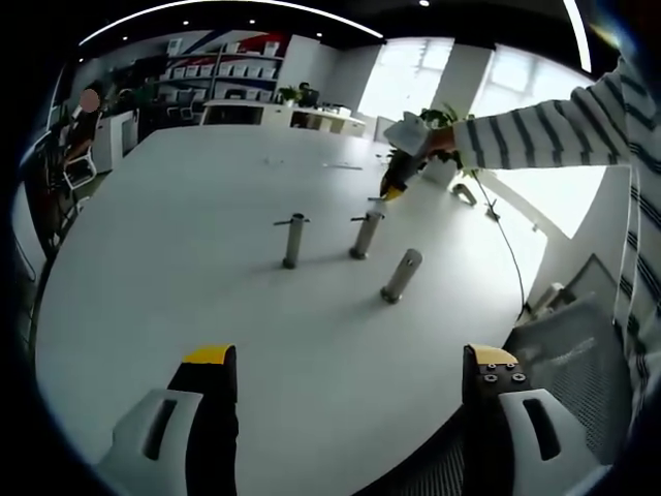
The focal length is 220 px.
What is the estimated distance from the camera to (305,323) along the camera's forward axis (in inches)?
7.62

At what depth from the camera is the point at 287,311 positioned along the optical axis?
198mm

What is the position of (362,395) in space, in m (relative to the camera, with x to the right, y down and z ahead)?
(0.013, 0.118, 0.153)

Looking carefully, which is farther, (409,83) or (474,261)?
(409,83)

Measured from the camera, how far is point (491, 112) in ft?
5.680

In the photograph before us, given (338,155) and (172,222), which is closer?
(172,222)

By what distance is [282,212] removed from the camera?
32.7 centimetres

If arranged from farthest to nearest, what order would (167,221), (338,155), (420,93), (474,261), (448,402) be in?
1. (420,93)
2. (338,155)
3. (474,261)
4. (167,221)
5. (448,402)

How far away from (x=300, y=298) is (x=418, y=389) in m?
0.148

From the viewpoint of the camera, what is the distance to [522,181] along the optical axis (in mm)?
1671

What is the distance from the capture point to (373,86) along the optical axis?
3227 mm

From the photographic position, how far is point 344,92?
12.643ft

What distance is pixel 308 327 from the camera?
19.2cm

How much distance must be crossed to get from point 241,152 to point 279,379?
563 millimetres

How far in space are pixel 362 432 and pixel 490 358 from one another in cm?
11.4

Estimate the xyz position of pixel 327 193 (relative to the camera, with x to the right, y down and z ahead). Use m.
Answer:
(-0.035, -0.117, 0.423)

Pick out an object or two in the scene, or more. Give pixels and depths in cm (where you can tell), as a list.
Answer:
- striped sleeve (547, 128)
- pins (364, 234): 27.2 cm

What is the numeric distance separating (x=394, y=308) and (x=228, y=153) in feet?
1.785
